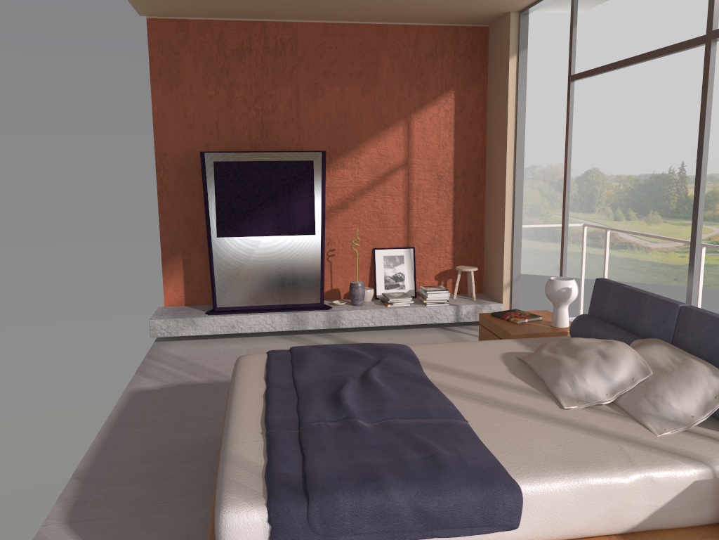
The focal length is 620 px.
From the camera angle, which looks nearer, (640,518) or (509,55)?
(640,518)

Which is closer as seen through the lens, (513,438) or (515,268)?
(513,438)

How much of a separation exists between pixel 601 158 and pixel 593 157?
258mm

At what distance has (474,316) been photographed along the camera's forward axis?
646cm

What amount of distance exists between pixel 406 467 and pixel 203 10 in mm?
5075

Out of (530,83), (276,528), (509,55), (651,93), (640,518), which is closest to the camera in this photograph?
(276,528)

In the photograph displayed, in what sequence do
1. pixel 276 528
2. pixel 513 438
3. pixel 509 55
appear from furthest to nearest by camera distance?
pixel 509 55 > pixel 513 438 > pixel 276 528

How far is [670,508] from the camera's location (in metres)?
2.32

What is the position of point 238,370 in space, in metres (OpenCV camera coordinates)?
(-0.68, 0.57, 3.50)

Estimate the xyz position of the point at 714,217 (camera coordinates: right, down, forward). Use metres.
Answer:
(11.47, -1.69, 20.12)

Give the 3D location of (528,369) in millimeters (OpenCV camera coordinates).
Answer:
(936, 551, 3452)

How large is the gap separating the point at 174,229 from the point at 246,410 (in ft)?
12.8

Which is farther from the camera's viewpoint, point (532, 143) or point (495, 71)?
point (532, 143)

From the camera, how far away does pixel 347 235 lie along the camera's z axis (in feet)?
22.0

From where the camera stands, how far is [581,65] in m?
21.5

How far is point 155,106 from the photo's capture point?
6203mm

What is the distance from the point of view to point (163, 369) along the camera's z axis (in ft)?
17.5

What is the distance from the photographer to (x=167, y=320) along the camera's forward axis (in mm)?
5977

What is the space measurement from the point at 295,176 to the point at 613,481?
4.48 metres

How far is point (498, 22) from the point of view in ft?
20.8

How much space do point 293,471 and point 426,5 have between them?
4809mm

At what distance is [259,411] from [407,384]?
757 millimetres

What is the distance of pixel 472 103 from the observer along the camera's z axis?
6.69 m
